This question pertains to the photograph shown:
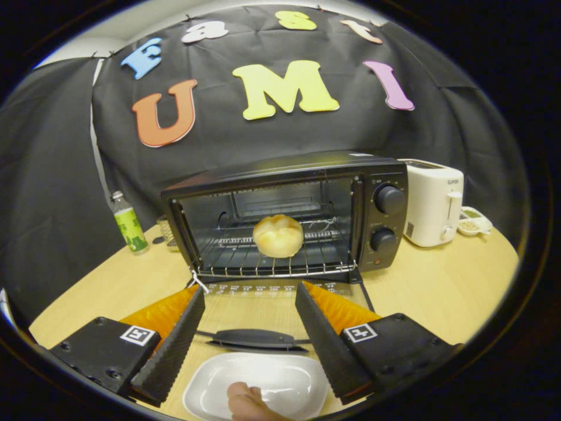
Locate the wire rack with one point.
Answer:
(274, 258)

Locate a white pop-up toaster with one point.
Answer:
[432, 201]

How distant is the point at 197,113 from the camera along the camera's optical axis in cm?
55.7

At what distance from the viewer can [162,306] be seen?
0.089 m

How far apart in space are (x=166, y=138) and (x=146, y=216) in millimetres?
380

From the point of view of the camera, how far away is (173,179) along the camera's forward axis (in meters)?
0.613

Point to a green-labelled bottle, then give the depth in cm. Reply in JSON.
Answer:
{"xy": [130, 223], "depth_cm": 37.8}

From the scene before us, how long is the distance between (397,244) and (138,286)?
464 millimetres

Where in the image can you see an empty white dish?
[294,380]

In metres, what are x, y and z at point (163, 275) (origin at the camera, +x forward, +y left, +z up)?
(0.319, 0.235, -0.153)

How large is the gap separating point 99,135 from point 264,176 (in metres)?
0.909

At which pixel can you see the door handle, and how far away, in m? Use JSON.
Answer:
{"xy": [253, 338], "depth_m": 0.144}

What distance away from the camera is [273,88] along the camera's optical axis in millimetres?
545

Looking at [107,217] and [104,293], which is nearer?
[104,293]

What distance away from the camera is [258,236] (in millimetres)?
234

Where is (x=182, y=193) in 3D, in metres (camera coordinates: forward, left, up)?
(0.216, 0.121, 0.025)

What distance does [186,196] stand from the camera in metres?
0.217

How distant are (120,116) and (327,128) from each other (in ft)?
2.829

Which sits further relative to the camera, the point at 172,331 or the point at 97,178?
the point at 97,178

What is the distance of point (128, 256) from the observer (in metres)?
0.405

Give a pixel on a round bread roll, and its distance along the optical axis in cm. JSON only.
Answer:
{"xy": [278, 235], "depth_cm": 22.4}

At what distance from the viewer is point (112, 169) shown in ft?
1.914

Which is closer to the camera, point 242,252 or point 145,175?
point 242,252
